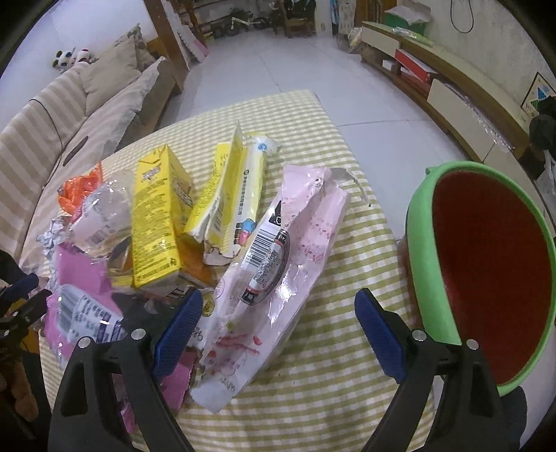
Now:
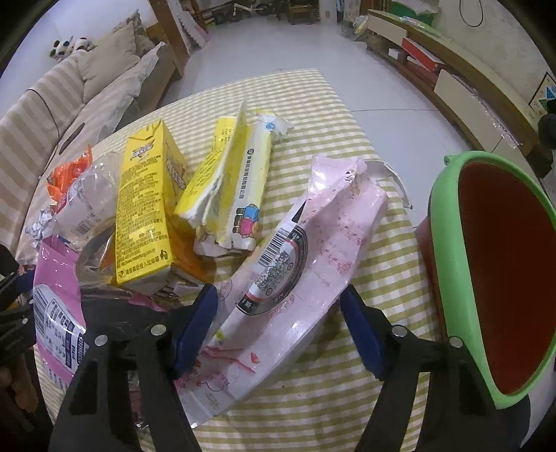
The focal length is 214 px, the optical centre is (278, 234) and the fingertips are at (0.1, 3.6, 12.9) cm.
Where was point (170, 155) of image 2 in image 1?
[176, 176]
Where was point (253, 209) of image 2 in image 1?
[249, 223]
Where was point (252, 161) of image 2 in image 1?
[247, 180]
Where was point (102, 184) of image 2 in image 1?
[117, 198]
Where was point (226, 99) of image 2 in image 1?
[226, 121]
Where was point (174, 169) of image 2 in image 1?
[181, 188]
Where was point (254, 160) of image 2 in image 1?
[250, 180]
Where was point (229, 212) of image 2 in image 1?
[229, 227]
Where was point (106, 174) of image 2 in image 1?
[120, 189]
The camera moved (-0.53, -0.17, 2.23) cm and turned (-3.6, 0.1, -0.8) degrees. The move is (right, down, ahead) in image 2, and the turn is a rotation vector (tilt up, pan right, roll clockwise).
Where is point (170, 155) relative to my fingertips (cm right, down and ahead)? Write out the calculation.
Match in image 1: (176, 176)
Lens distortion: too large to triangulate
Depth by eye: about 13.6 cm
Right of the camera: about -8.0 cm
Down from the camera: about -5.8 cm
From the fingertips = (right, down, depth) - fingertips = (-8.0, -5.8, 13.6) - (0.1, 3.6, 12.9) = (-8.1, -9.4, 0.7) cm
Between the fingers? no
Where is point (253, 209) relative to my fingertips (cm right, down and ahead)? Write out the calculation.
Match in image 1: (249, 223)
Lens distortion: small
Without the rotation = (249, 223) rotated by (3.6, -0.1, 0.8) degrees = (249, 209)
Parallax in x = 249 - 253 = -4 px, too small to triangulate
Depth by eye: about 13.8 cm
Right of the camera = (x - centre x) * depth / focal length = (253 - 278) * 13.8 / 214 = -1.6 cm
Down from the camera = (y - centre y) * depth / focal length = (209 - 234) * 13.8 / 214 = -1.6 cm
From the fingertips = (right, down, depth) - fingertips = (-1.6, -1.6, 13.8) - (0.1, 3.6, 12.9) = (-1.7, -5.2, 0.9) cm
Between the fingers? no
